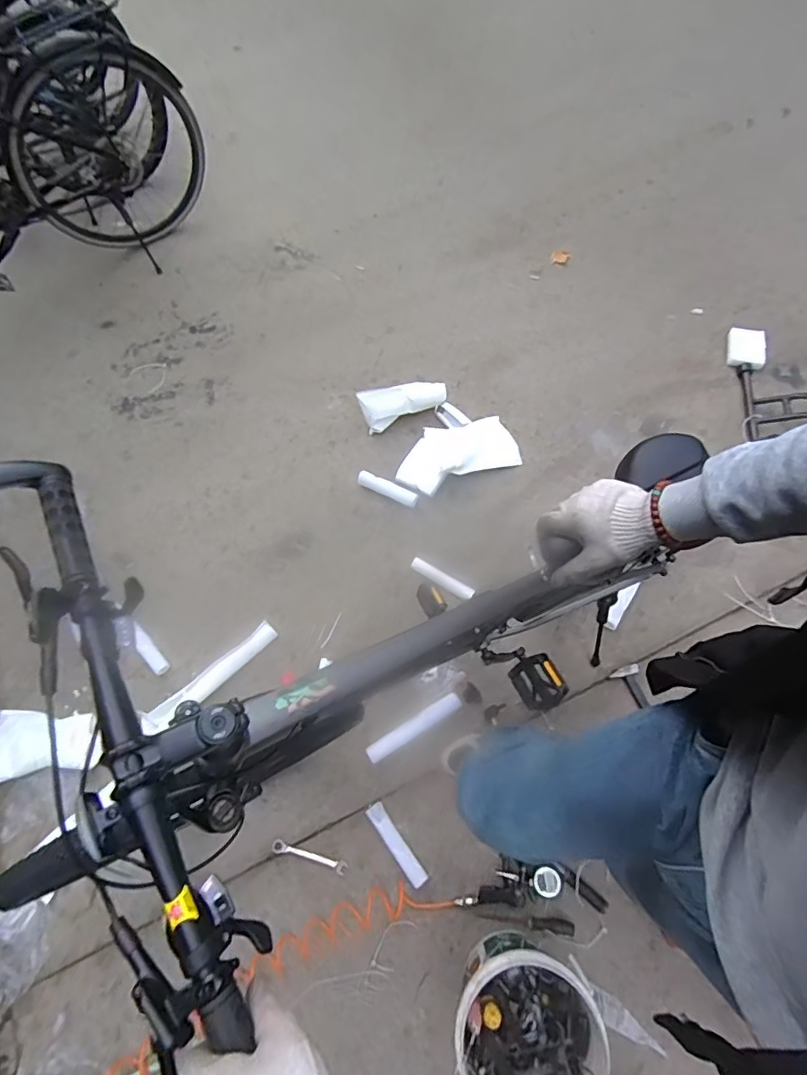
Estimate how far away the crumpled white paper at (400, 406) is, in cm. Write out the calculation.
Endpoints: (361, 413), (447, 397)
Actual span ~ 29.3 cm
Apparent span = sqrt((447 - 361)**2 + (413 - 397)**2) = 87 px
Focal length ~ 510 px
Depth = focal length * actual span / apparent span = 510 * 29.3 / 87 = 171.8 cm
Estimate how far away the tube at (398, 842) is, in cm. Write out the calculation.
Endpoints: (371, 805), (423, 886)
Actual span ~ 23.9 cm
Apparent span = sqrt((423 - 371)**2 + (886 - 805)**2) = 96 px
Depth = focal length * actual span / apparent span = 510 * 23.9 / 96 = 127.0 cm
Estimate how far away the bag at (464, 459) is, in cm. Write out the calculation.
Endpoints: (395, 477), (512, 435)
Actual span ~ 40.6 cm
Apparent span = sqrt((512 - 395)**2 + (477 - 435)**2) = 124 px
Depth = focal length * actual span / apparent span = 510 * 40.6 / 124 = 167.0 cm
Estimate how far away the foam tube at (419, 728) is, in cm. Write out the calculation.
Endpoints: (368, 759), (459, 698)
Actual span ~ 29.2 cm
Apparent span = sqrt((459 - 368)**2 + (759 - 698)**2) = 110 px
Depth = focal length * actual span / apparent span = 510 * 29.2 / 110 = 135.4 cm
